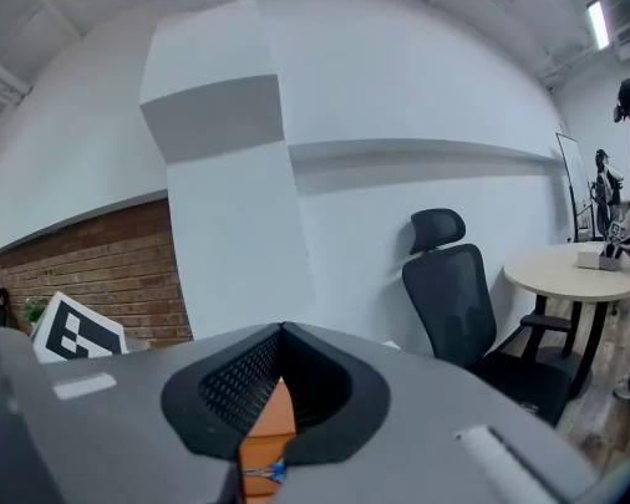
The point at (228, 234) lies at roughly 52.2cm from the camera.
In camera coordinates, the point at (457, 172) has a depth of 91.9cm.
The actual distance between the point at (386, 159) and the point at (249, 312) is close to 85.9cm.
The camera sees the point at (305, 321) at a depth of 59.1cm.
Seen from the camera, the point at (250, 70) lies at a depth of 35.3cm.
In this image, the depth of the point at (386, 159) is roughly 80.8cm.
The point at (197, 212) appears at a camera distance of 49.6cm.
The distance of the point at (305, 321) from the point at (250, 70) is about 76.2cm.
